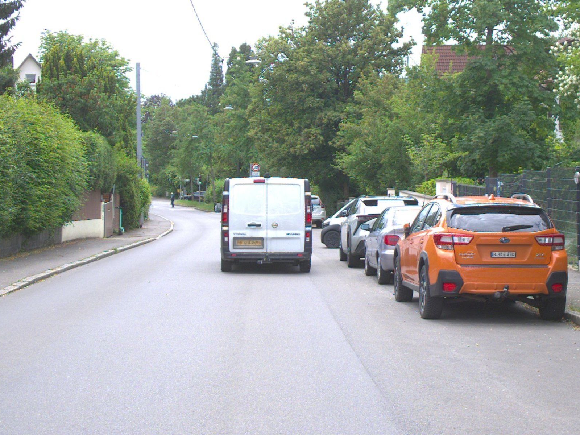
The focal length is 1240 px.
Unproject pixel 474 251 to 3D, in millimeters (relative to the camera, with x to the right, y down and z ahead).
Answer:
(2251, 408, 15195)

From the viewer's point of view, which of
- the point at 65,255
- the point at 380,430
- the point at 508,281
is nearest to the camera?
the point at 380,430

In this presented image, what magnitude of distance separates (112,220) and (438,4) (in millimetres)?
14353

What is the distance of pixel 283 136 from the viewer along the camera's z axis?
259 ft

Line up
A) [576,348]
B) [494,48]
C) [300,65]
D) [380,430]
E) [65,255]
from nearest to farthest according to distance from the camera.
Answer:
[380,430]
[576,348]
[65,255]
[494,48]
[300,65]

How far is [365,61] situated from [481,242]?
59.5 meters

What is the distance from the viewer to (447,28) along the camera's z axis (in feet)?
139

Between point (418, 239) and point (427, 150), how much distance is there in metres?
41.0

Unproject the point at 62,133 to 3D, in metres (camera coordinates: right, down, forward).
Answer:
(-5.59, -2.06, 30.51)

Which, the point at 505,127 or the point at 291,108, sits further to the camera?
the point at 291,108

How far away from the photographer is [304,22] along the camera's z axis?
75.8 metres

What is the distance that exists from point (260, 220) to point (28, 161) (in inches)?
240

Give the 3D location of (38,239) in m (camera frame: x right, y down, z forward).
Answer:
(-6.36, 0.55, 31.28)

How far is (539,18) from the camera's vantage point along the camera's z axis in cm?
3999

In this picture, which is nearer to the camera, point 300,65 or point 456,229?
point 456,229

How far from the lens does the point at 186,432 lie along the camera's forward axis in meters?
8.19

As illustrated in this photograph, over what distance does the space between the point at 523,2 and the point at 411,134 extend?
59.5 ft

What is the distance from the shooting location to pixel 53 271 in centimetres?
2489

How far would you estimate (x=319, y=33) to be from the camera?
246 ft

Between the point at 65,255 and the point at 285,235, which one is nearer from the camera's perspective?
the point at 285,235

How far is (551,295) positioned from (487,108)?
2680 cm

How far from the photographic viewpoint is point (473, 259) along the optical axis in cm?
1522

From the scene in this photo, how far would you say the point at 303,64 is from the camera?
73.6 m
